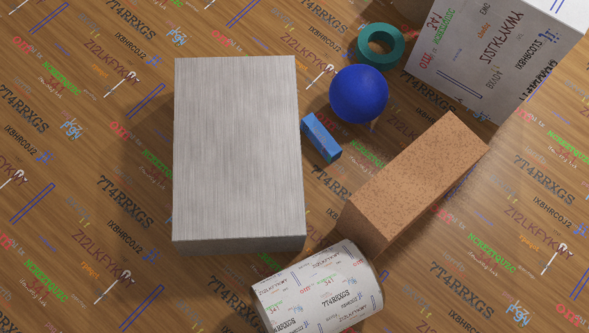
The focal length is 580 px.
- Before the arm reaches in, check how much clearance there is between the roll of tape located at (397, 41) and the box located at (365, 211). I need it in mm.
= 104
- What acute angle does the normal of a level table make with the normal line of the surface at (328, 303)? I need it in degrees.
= 19
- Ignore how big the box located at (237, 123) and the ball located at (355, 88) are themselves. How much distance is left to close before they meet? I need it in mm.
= 37
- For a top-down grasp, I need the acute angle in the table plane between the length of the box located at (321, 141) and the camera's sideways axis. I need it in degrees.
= 54
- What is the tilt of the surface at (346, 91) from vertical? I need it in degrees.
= 52
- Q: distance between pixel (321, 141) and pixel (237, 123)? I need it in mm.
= 97
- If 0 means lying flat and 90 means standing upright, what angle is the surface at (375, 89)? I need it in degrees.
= 29
